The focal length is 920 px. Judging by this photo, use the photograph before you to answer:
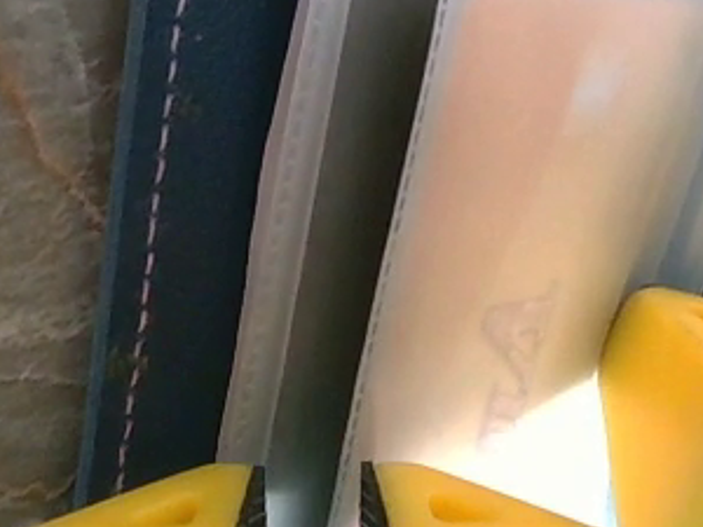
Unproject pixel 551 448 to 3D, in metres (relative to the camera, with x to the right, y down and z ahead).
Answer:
(0.028, 0.025, 0.134)

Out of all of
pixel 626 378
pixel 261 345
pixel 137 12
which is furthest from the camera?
pixel 626 378

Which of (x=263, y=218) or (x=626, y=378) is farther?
(x=626, y=378)

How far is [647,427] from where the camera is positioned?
11.7 centimetres

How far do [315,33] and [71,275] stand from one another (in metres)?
0.03

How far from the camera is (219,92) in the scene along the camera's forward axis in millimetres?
83

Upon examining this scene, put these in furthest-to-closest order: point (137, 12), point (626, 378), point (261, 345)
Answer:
point (626, 378)
point (261, 345)
point (137, 12)

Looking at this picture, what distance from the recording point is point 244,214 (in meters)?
0.09

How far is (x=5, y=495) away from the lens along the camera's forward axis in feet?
0.30

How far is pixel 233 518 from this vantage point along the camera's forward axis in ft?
0.26

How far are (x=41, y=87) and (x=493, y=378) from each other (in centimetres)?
6.6

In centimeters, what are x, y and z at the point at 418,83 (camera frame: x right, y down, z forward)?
(0.7, -1.9, 9.5)

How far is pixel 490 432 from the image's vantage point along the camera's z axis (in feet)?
0.40

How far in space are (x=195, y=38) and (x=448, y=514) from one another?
0.154ft

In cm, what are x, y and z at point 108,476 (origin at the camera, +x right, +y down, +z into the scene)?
(-2.5, 2.1, 9.4)

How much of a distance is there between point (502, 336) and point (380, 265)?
2.1 centimetres

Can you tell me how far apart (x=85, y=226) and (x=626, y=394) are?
0.07 metres

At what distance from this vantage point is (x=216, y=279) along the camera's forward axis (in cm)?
9.1

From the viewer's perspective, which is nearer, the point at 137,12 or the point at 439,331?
the point at 137,12

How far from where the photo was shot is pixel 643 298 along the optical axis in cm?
12.5

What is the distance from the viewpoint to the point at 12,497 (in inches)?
3.64

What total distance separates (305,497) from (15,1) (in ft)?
0.21

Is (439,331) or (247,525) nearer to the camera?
(247,525)
